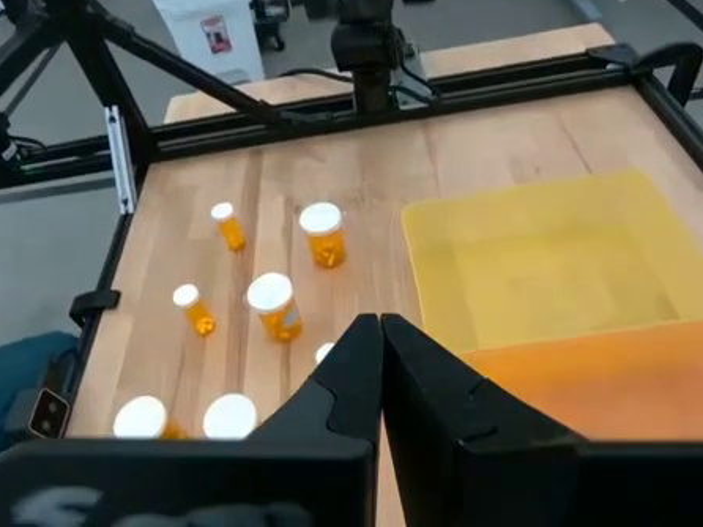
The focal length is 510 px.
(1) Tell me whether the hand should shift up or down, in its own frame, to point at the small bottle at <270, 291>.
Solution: down
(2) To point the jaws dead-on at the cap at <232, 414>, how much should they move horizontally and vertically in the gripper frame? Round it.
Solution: left 9 cm, down 22 cm
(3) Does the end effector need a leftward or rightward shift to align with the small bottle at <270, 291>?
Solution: left
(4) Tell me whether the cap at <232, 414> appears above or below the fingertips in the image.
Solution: below
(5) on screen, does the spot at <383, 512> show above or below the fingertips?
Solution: below
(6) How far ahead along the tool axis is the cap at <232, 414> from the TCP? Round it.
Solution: 25 cm
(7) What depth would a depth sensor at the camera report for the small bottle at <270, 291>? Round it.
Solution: 50 cm
